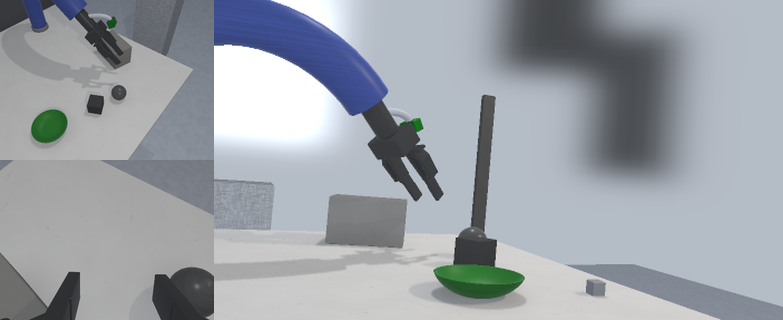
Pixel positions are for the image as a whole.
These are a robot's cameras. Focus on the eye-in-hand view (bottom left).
The camera's distance to the ball at x=199, y=289 comes out to 182 millimetres.
The camera's distance to the spot at x=89, y=250 comes out to 244 millimetres.
The camera's distance to the spot at x=152, y=284 comes out to 235 millimetres.
The camera's distance to the spot at x=44, y=294 comes out to 209 millimetres.
The camera's distance to the spot at x=49, y=296 comes out to 209 millimetres.
